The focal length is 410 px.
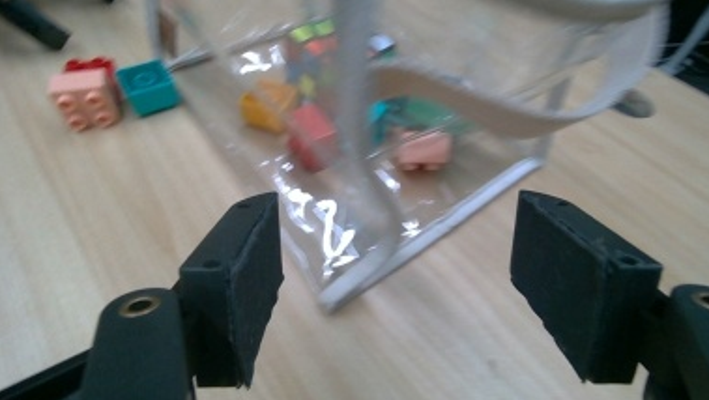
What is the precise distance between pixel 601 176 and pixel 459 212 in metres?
0.13

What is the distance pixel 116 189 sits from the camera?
25.4 centimetres

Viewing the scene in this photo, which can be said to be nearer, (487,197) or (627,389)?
(627,389)

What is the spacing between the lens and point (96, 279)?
0.717ft

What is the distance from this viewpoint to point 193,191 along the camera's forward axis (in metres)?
0.26

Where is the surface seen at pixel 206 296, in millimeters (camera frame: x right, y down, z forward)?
(-24, 16, 67)

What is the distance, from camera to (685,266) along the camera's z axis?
10.32 inches

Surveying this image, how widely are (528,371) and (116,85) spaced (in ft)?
1.07

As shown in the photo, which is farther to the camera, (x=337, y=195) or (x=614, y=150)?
(x=614, y=150)

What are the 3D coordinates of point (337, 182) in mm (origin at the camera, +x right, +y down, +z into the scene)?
(-11, -12, 275)

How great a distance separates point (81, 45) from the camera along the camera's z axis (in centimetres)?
34.1

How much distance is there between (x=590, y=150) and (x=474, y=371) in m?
0.21

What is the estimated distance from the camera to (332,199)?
267 mm

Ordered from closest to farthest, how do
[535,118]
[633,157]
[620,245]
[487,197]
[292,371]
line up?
[620,245]
[535,118]
[292,371]
[487,197]
[633,157]

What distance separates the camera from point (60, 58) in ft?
1.07

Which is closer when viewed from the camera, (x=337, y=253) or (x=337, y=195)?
(x=337, y=253)

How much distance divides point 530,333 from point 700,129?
0.940 feet

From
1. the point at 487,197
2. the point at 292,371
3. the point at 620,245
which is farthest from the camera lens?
the point at 487,197

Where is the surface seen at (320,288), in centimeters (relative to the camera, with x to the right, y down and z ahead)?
(-1.9, 4.9, 22.8)

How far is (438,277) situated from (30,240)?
231 millimetres

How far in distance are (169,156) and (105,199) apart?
4.7 cm

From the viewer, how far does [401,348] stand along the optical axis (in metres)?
0.21

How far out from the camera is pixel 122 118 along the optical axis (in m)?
0.29
